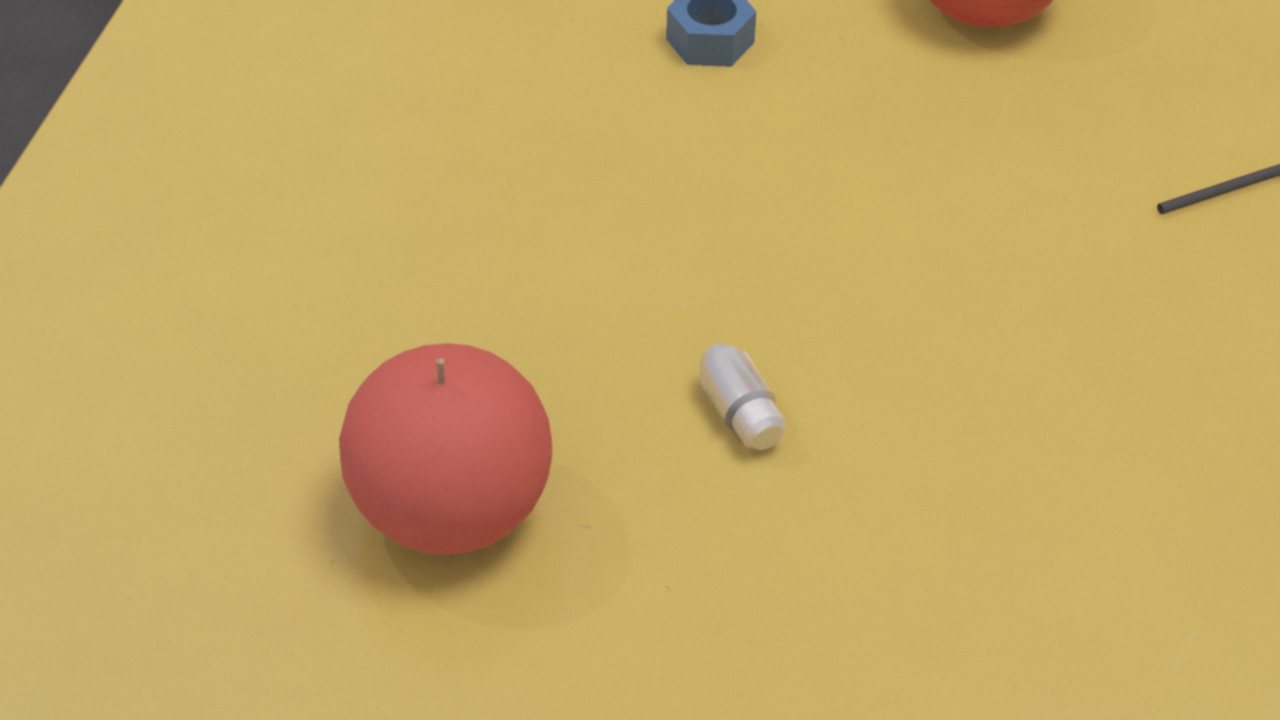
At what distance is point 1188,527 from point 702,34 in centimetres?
29.0

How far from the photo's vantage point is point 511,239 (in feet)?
2.89

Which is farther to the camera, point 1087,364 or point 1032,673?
point 1087,364

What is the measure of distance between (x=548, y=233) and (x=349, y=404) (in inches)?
5.94

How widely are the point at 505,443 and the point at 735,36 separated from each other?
0.883ft

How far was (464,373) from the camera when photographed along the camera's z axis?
74.8 centimetres

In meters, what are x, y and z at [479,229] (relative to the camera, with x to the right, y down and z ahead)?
(-0.061, -0.050, 0.885)

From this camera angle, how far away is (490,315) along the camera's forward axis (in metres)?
0.85

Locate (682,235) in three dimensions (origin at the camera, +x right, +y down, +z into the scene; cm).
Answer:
(1.6, -4.8, 88.5)

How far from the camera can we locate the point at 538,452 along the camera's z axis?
2.467 feet

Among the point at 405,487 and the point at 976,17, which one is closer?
the point at 405,487

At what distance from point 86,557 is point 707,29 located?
33.7 centimetres

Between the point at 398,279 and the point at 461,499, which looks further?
the point at 398,279

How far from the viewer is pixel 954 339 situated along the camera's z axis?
85.0 cm

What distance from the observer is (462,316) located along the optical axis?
854 millimetres

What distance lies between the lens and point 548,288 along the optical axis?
86.4cm

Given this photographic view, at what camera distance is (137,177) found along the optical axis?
902 millimetres
